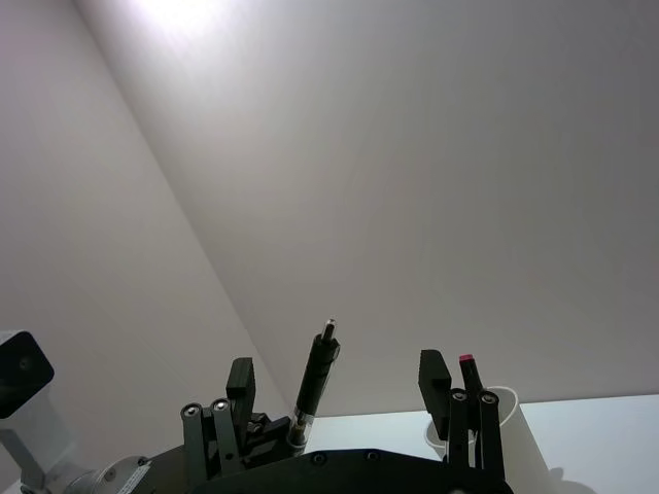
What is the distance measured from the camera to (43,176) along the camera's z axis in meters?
0.80

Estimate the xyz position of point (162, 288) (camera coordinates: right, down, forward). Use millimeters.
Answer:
(-370, 92, 902)

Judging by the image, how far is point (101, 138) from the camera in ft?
2.99

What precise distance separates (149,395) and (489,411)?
0.83 meters

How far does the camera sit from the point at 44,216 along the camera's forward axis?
0.78m

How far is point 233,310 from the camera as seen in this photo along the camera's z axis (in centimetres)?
99.9

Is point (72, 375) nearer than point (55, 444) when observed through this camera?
No

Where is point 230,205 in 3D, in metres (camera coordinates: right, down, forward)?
(-0.208, -0.090, 0.862)

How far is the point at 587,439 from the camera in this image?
1.391 feet

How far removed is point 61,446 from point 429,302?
1.530 ft

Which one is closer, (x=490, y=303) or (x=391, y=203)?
(x=490, y=303)

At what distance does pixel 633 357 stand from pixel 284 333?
2.065ft

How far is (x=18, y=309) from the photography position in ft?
2.33

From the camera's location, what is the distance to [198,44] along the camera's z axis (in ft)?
2.47

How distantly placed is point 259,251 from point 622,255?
621 mm

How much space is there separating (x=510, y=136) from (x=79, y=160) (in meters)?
0.85

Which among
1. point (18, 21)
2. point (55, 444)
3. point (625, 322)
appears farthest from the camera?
point (18, 21)

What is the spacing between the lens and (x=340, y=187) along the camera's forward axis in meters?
0.64

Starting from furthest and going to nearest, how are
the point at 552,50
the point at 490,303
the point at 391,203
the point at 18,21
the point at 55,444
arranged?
the point at 18,21
the point at 391,203
the point at 490,303
the point at 552,50
the point at 55,444

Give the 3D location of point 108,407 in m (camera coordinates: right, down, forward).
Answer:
(-0.418, 0.305, 0.767)

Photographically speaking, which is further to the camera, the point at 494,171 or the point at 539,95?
the point at 494,171

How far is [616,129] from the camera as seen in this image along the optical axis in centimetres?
38.0

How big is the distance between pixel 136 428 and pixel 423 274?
2.087 ft
